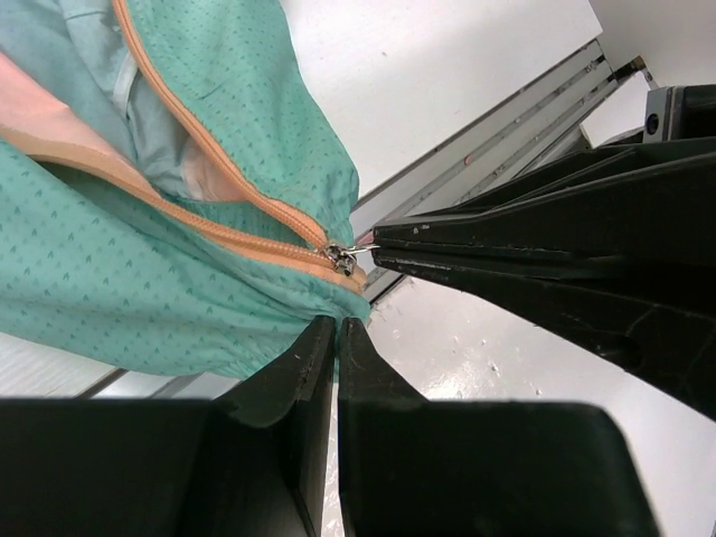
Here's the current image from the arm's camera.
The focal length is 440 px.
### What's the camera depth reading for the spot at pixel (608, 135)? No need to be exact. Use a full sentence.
By my estimate, the spot at pixel (608, 135) is 55cm from the camera.

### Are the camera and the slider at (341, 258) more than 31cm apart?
nope

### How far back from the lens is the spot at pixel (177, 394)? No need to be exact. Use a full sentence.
The estimated depth of the spot at pixel (177, 394) from the camera is 27cm.

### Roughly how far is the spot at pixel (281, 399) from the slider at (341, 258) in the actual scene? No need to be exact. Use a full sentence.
From the spot at pixel (281, 399) to the slider at (341, 258) it is 8cm.

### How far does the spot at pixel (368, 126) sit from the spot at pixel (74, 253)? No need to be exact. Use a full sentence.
The direct distance between the spot at pixel (74, 253) and the spot at pixel (368, 126) works out to 27cm.

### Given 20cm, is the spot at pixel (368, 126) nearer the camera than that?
nope

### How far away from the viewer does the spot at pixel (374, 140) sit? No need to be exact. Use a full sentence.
The spot at pixel (374, 140) is at a depth of 37cm.

